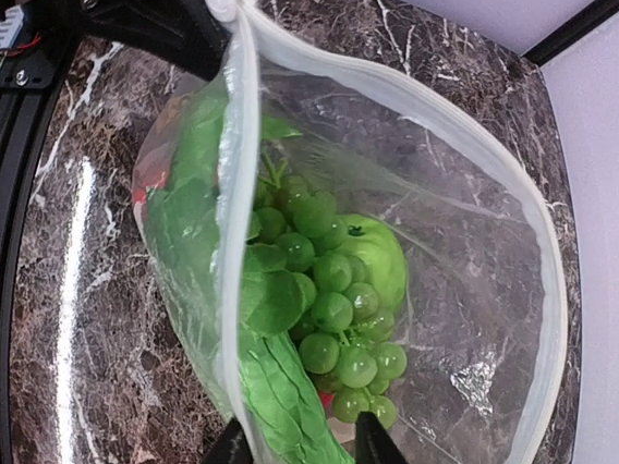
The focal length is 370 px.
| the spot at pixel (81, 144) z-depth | 11.5 inches. |
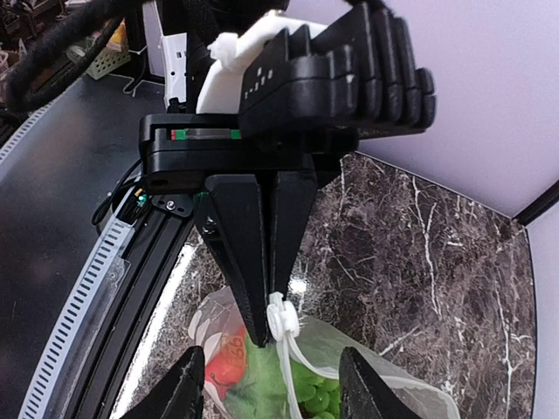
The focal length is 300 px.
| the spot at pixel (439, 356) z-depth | 15.0 inches. |
